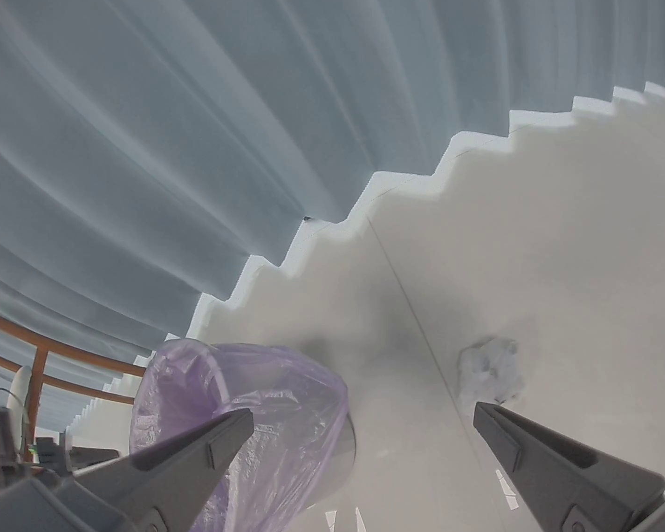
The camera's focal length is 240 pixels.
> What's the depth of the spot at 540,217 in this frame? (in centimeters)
Approximately 31.9 centimetres
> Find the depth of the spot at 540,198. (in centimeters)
Approximately 33.1 centimetres
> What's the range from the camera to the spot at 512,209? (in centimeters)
Approximately 35.9 centimetres
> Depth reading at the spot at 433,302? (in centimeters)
Approximately 35.7 centimetres
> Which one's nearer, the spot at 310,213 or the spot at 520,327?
The spot at 520,327
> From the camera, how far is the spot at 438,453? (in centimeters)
Approximately 23.5 centimetres
